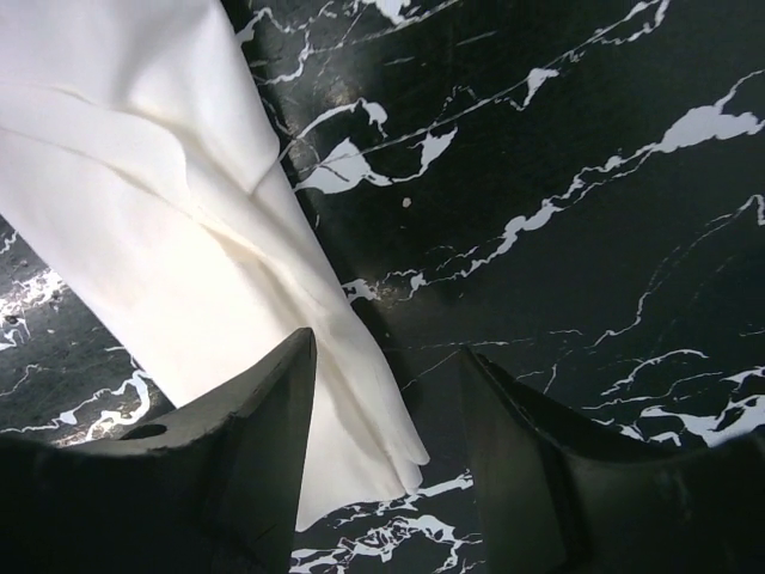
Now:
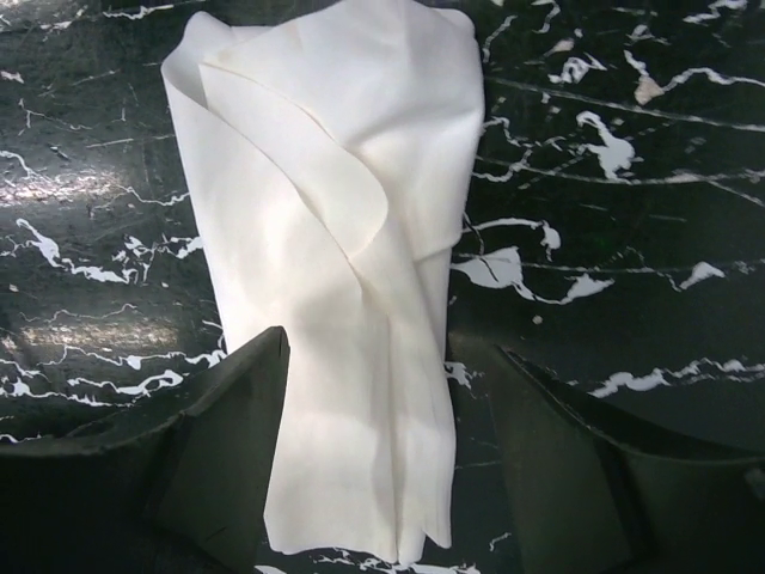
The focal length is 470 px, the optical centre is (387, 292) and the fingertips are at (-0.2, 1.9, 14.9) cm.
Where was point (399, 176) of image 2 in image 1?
[183, 114]
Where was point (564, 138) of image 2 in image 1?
[333, 1]
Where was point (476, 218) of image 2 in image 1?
[297, 127]
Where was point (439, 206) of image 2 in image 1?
[234, 127]
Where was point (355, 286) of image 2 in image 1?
[214, 242]
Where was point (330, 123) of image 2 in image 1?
[86, 90]
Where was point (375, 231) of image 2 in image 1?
[184, 176]
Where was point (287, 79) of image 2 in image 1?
[23, 64]
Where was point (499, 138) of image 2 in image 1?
[272, 32]
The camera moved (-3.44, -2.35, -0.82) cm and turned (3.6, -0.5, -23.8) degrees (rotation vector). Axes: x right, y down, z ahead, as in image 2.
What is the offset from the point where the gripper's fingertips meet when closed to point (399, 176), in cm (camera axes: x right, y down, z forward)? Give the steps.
In image 1: (183, 114)
Lens distortion: small
With the camera's turn undone = (183, 114) rotated by (-3.6, 0.5, 23.8) degrees = (273, 83)
Parallax in x = 273 - 399 = -126 px
Pixels from centre = 273 - 387 = -114 px
Depth = (focal length * move right - pixels from centre * move ahead) / parallax = (470 * (-3.44) - (-114) * (-0.82)) / (-126) = (-1616.8 - 93.48) / (-126) = -1710.28 / (-126) = 13.6 cm
Right of the camera = (x - centre x) * depth / focal length = (399 - 387) * 13.6 / 470 = 0.3 cm
Down from the camera = (y - centre y) * depth / focal length = (176 - 292) * 13.6 / 470 = -3.4 cm
From the fingertips = (right, down, depth) - fingertips = (0.3, -3.4, 13.6) - (-0.2, 1.9, 14.9) = (0.5, -5.3, -1.3) cm
If I closed now, would that point be between the fingertips? no
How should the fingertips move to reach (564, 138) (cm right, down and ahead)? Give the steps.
In image 1: (333, 1)
Lens distortion: small
With the camera's turn undone = (333, 1) rotated by (-3.6, 0.5, 23.8) degrees = (451, 43)
Parallax in x = 451 - 564 = -113 px
Pixels from centre = 451 - 387 = 64 px
Depth = (focal length * move right - pixels from centre * move ahead) / parallax = (470 * (-3.44) - 64 * (-0.82)) / (-113) = (-1616.8 - (-52.48)) / (-113) = -1564.32 / (-113) = 13.8 cm
Right of the camera = (x - centre x) * depth / focal length = (564 - 387) * 13.8 / 470 = 5.2 cm
Down from the camera = (y - centre y) * depth / focal length = (138 - 292) * 13.8 / 470 = -4.5 cm
From the fingertips = (right, down, depth) - fingertips = (5.2, -4.5, 13.8) - (-0.2, 1.9, 14.9) = (5.4, -6.4, -1.1) cm
If I closed now, would that point be between the fingertips? no
